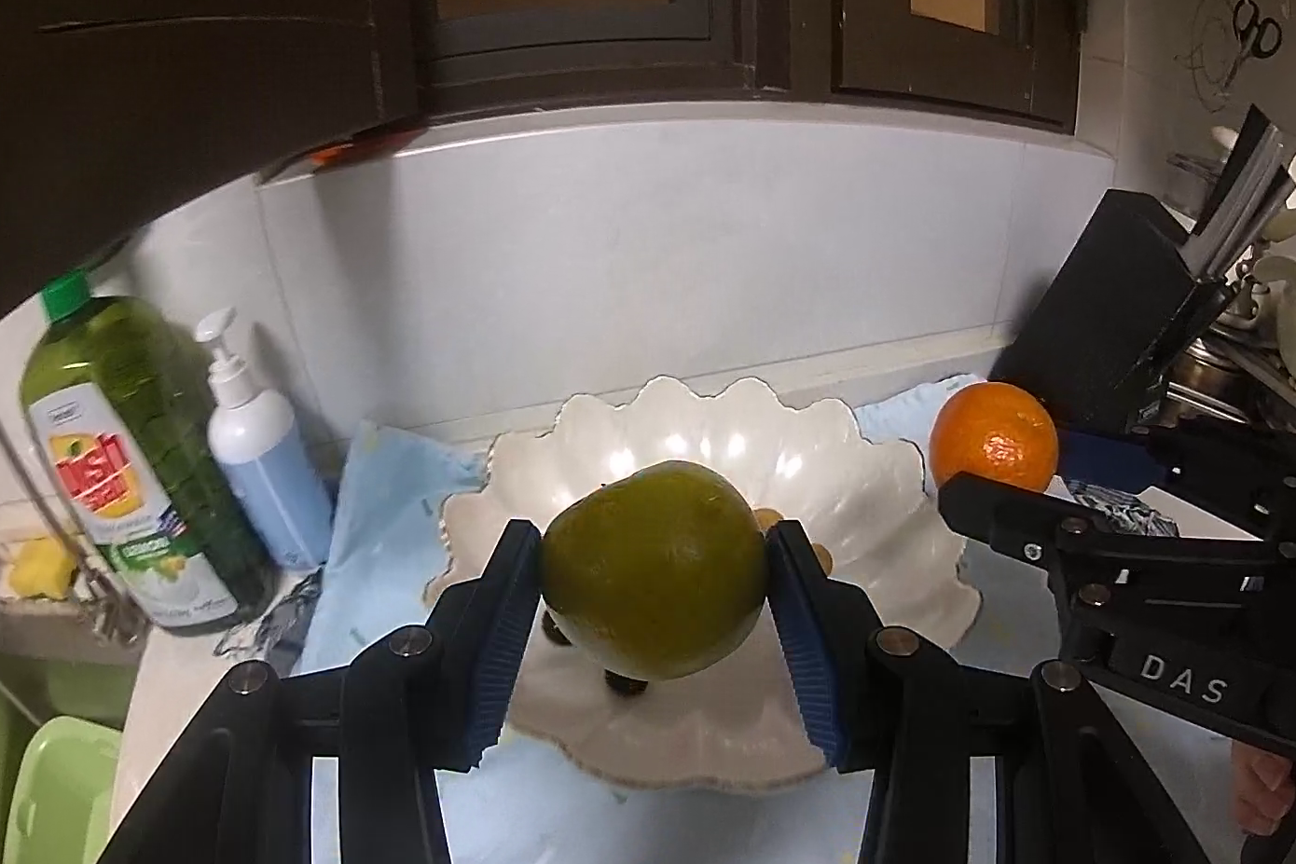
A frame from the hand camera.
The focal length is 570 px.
Input: What distance is there between the white pump bottle at pixel (264, 444) and the black knife block at pixel (1126, 304)? Answer in millimetres. No need to be exact. Just the number.
Output: 597
Input: Work out whether the orange at pixel (993, 439) or the white pump bottle at pixel (264, 444) is the more distant one.
Output: white pump bottle
Input: If I'm looking through this camera, how far away is the green fruit at pixel (655, 569)? Answer in millimetres. No need to be exact. Just the number.
Output: 97
Input: How wide do my fingers need to spread to hold the green fruit at pixel (655, 569)? Answer in millimetres. No need to be exact. Just the number.
Output: 45
